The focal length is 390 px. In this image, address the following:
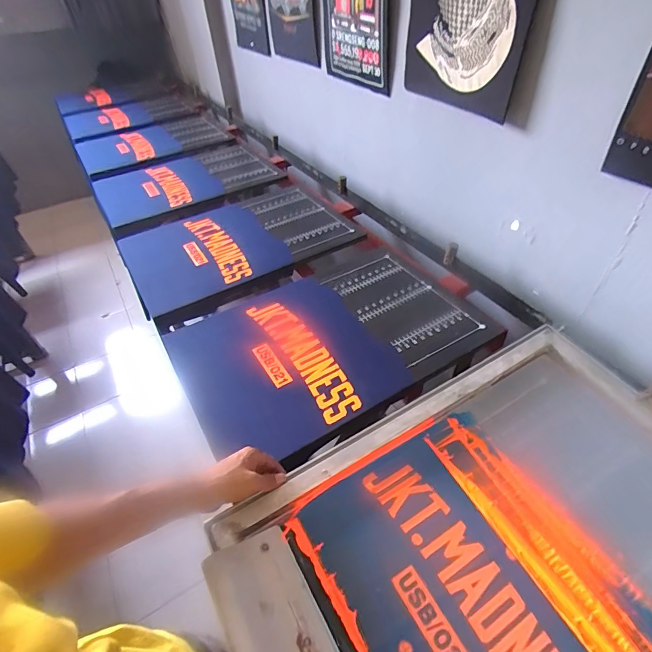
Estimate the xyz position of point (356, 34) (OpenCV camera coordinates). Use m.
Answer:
(0.076, -0.739, 0.991)

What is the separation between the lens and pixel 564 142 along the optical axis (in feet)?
2.243

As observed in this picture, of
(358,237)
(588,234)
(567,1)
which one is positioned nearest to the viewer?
(567,1)

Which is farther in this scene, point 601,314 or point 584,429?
point 601,314

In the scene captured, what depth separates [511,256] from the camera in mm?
904

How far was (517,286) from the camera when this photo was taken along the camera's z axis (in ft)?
3.056

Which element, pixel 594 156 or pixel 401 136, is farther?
pixel 401 136

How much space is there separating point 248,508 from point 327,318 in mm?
440

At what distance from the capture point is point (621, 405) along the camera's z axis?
2.057ft

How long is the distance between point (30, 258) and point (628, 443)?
2.700 meters

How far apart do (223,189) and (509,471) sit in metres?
1.193

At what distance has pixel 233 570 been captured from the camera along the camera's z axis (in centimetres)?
44.2

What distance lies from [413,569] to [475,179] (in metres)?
0.797

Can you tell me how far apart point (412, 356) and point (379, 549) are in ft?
1.169

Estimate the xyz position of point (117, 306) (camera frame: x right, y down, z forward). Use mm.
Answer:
(-1096, -101, 2063)

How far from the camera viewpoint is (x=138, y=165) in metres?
1.407

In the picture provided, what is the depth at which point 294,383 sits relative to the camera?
2.401 ft

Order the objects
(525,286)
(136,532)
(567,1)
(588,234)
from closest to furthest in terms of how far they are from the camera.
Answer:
(136,532)
(567,1)
(588,234)
(525,286)

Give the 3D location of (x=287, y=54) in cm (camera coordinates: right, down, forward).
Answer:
(-13.7, -96.0, 138.5)

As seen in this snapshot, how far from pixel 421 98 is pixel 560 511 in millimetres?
892

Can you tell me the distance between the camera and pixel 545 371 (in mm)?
702

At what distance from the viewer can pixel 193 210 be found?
1.202m

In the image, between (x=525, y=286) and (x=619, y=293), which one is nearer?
(x=619, y=293)
